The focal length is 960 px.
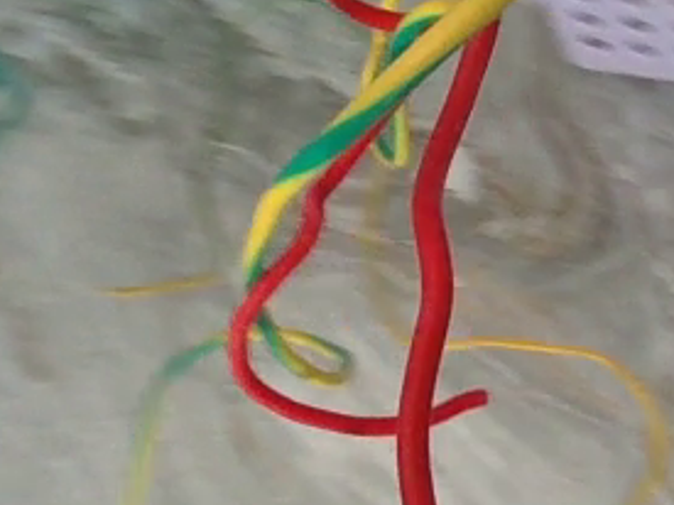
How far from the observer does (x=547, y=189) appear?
30.3 cm

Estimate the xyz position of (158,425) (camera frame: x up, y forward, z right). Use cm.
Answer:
(-5.9, 33.2, -6.0)

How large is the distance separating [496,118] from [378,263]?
6.2 cm

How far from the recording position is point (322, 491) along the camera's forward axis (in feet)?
0.99

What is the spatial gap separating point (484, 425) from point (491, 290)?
0.04m

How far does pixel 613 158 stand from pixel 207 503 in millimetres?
173

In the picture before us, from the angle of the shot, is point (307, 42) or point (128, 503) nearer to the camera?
point (128, 503)

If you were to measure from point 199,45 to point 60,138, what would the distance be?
6.7 centimetres

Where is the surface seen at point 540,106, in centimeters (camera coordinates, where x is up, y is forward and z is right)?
(4.8, 31.3, 6.7)

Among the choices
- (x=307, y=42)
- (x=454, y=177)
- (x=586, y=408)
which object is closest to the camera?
(x=586, y=408)

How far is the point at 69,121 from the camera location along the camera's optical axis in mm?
391

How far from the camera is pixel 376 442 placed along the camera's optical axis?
29.9 cm

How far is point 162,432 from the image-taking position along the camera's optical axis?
1.082ft

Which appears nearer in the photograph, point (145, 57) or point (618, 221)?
point (618, 221)

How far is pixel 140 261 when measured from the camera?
356mm

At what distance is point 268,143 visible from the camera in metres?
0.35

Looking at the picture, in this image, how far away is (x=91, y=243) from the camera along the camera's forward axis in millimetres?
368
